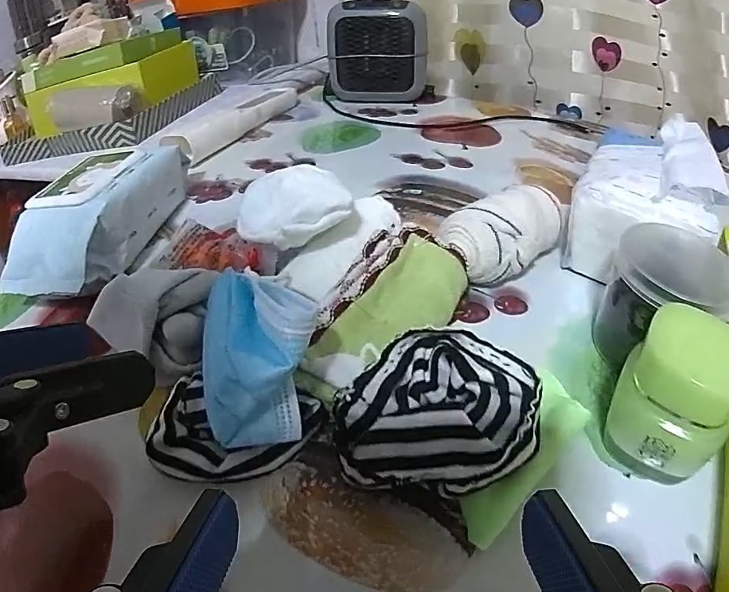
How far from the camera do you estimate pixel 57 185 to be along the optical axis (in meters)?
0.30

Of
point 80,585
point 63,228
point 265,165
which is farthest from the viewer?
point 265,165

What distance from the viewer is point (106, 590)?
0.220 feet

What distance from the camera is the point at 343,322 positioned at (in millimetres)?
211

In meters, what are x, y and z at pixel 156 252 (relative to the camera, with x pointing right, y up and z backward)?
(-0.152, 0.036, -0.338)

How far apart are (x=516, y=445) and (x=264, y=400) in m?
0.09

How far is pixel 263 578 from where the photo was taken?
0.507ft

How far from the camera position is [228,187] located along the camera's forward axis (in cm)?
40.9

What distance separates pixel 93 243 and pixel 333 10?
1.376ft

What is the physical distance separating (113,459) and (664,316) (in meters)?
0.25

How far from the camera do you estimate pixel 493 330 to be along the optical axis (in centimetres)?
25.2

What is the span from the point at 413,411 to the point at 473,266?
0.376 feet

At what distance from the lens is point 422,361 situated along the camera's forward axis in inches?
7.17

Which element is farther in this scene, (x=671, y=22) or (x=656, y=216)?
(x=671, y=22)

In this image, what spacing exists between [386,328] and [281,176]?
115 mm

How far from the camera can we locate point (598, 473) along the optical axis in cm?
18.0

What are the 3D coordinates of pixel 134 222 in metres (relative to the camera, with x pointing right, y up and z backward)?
(-0.160, 0.056, -0.316)

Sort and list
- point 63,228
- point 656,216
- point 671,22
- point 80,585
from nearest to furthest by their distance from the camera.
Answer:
point 80,585
point 656,216
point 63,228
point 671,22

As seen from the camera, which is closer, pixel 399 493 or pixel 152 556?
pixel 152 556

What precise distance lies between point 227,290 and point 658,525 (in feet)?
0.67

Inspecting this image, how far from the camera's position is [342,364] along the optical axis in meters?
0.20

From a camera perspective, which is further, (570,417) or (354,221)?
(354,221)

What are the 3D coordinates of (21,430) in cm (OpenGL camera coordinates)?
(-8.1, -2.8, -9.1)
